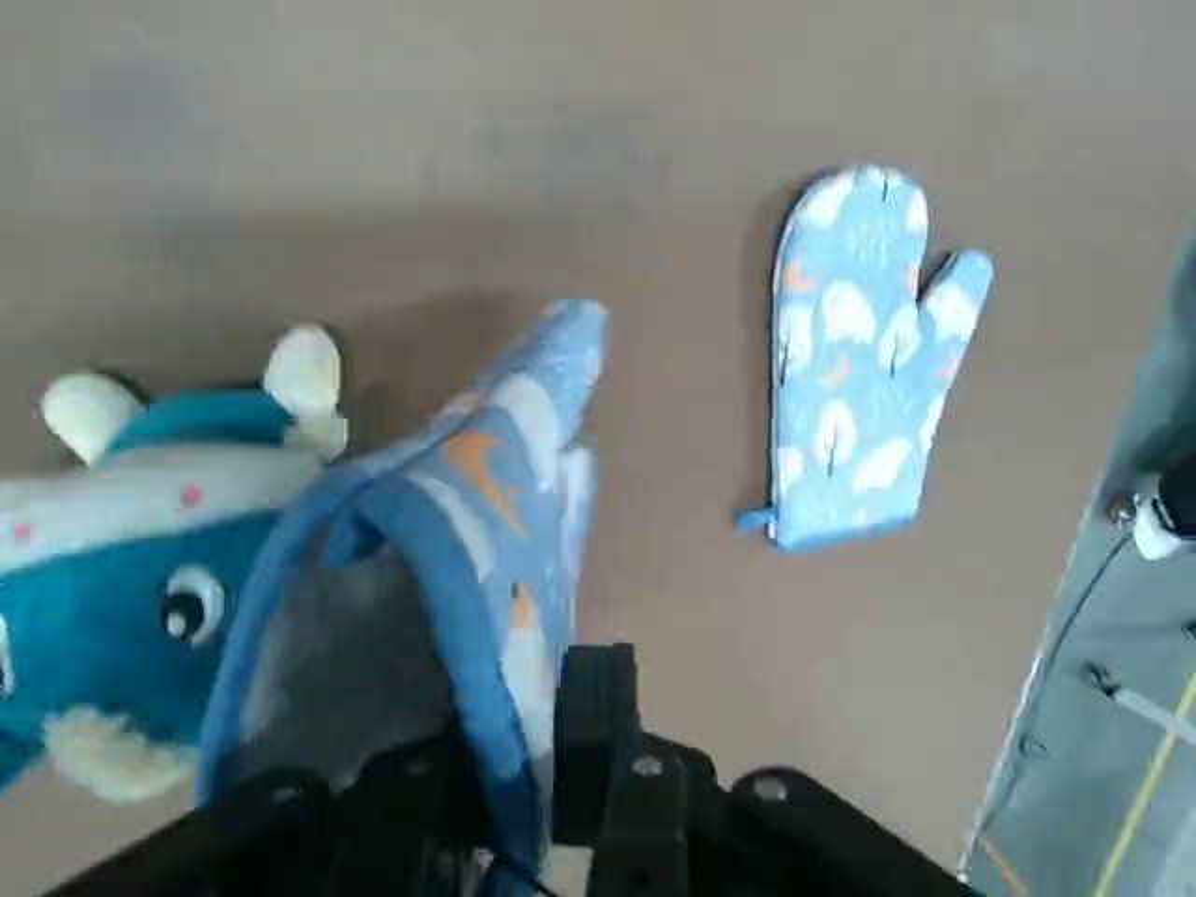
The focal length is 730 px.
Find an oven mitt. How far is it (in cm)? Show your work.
Pixel: (869, 346)
Edge pixels: (792, 549), (910, 182)
Span in the image = sqrt((910 - 792)**2 + (549 - 182)**2) = 386 px
Actual span ~ 25.6 cm
Distance = focal length * actual span / span in the image = 730 * 25.6 / 386 = 48.4 cm
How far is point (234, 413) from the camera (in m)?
0.342
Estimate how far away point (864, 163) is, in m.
0.446
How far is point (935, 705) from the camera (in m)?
0.692
